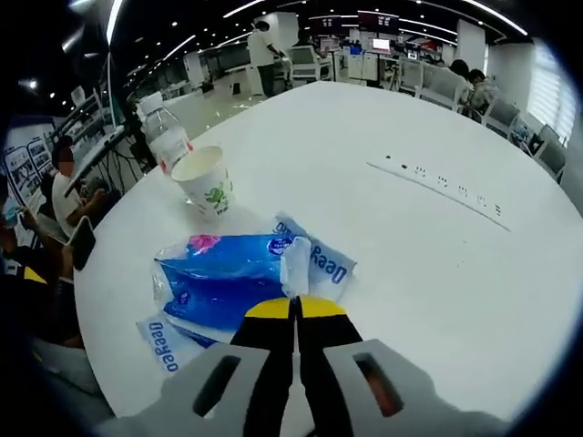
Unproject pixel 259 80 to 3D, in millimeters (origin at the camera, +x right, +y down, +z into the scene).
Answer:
(-687, -2637, 3043)

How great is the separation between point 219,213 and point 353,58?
481.2 cm

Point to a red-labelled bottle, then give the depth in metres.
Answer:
[168,139], 0.194 metres

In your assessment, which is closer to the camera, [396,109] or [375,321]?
[375,321]

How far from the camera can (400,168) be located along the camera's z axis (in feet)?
0.886

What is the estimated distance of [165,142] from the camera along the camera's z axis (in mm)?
193

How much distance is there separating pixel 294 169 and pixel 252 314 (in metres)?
0.243

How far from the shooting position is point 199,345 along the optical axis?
0.444ft

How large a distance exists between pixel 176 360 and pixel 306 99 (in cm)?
69.5

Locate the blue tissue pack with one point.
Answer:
(228, 278)

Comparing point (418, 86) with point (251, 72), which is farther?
point (251, 72)

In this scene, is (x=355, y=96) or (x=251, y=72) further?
(x=251, y=72)

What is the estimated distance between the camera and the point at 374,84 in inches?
105.92

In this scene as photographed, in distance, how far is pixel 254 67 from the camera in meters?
2.866

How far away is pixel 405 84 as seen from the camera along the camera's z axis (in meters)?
1.832

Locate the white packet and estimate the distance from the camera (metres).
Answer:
[321, 264], 0.170 metres

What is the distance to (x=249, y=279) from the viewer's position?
0.136m

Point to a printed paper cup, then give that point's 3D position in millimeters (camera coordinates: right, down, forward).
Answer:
(206, 180), at (-94, -37, 188)

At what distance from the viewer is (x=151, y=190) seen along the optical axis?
1.081 feet

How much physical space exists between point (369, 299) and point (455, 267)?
0.114 m

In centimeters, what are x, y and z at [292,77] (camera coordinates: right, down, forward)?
(-2.3, -205.9, 234.4)
